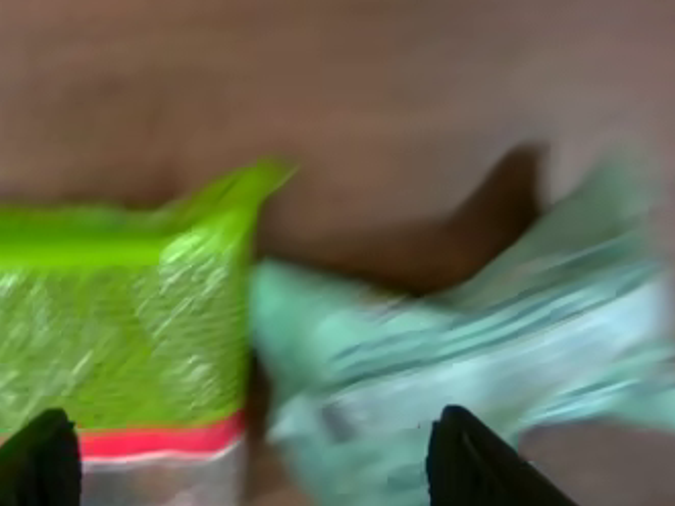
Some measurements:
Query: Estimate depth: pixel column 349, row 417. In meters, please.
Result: Approx. 0.159 meters
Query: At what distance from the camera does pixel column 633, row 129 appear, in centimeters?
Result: Approx. 20.8 centimeters
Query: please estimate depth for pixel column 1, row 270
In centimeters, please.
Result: Approx. 12.7 centimeters
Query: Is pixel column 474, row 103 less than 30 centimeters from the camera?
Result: Yes
